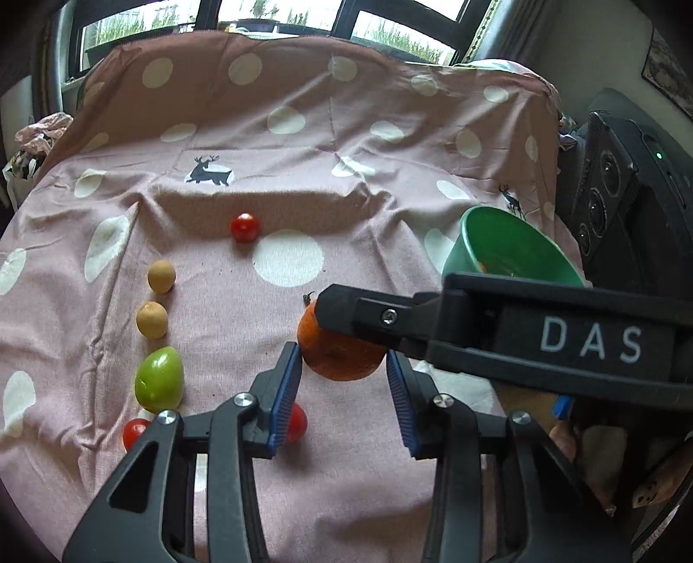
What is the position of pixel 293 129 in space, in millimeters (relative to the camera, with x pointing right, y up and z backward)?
(-90, 257, -384)

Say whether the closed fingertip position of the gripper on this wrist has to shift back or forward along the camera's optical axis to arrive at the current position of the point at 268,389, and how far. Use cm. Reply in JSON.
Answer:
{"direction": "back", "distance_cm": 4.6}

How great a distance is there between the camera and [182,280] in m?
0.196

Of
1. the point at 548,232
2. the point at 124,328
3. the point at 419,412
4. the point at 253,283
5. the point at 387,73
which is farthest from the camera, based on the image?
the point at 548,232

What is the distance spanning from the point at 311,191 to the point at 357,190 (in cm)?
5.1

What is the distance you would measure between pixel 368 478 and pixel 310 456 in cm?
3.9

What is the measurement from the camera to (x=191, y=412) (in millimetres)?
137

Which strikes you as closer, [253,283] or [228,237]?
[253,283]

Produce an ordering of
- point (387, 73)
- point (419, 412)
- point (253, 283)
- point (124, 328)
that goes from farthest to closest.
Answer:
point (387, 73) → point (253, 283) → point (124, 328) → point (419, 412)

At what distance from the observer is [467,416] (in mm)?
67

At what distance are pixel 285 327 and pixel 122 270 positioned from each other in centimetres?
14.8

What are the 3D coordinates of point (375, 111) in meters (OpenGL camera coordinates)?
(0.056, 0.344, -0.452)

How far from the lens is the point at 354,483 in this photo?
0.131 meters

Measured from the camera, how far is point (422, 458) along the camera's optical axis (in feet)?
0.212

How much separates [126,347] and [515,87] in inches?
33.87

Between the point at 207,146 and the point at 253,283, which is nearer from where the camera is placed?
the point at 253,283

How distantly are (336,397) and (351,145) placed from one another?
387 millimetres

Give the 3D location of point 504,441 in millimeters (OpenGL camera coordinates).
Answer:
(49, -49, -61)

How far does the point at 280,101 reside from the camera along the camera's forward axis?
1.271ft

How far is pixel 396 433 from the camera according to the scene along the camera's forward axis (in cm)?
16.0

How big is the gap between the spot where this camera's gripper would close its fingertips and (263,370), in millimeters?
76

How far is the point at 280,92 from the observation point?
1.282ft

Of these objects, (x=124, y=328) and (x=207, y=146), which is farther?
(x=207, y=146)

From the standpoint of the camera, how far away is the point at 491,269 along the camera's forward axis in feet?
0.967

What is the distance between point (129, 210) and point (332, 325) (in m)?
0.236

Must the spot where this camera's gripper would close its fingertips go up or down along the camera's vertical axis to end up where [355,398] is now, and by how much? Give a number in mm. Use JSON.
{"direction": "down", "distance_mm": 46}

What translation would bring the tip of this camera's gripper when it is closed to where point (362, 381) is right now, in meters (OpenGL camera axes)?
(0.011, -0.036, -0.052)
